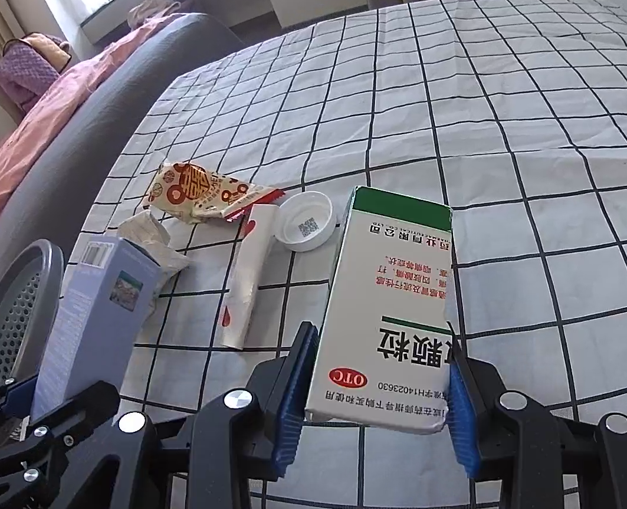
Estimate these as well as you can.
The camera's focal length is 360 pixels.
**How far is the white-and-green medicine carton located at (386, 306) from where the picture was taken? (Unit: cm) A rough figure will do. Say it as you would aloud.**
Ten centimetres

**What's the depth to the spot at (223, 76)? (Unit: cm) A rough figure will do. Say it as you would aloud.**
Forty-seven centimetres

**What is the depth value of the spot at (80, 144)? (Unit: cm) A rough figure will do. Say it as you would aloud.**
Fifty-nine centimetres

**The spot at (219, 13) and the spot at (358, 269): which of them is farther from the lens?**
The spot at (219, 13)

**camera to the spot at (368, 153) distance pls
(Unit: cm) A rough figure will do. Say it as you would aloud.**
Twenty-four centimetres

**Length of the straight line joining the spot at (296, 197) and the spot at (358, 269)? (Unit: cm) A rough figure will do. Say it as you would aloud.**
Fourteen centimetres

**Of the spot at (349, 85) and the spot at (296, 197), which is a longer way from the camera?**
The spot at (349, 85)

